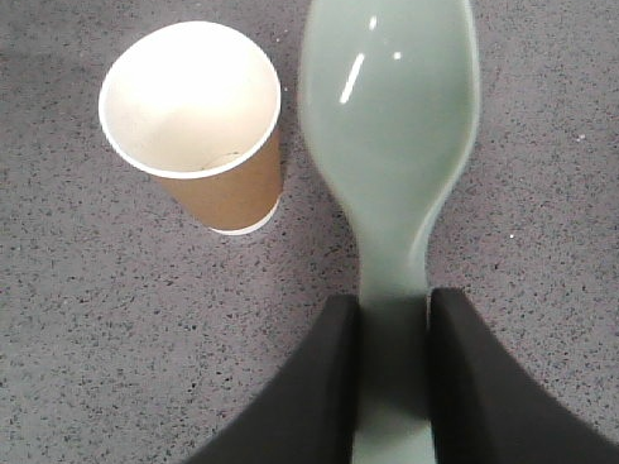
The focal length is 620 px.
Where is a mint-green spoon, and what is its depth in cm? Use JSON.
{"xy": [388, 63], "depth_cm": 12.3}
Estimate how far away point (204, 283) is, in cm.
40.4
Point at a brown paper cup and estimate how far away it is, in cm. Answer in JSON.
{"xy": [190, 101], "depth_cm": 36.7}
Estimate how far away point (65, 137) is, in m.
0.443
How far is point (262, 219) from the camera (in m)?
0.405
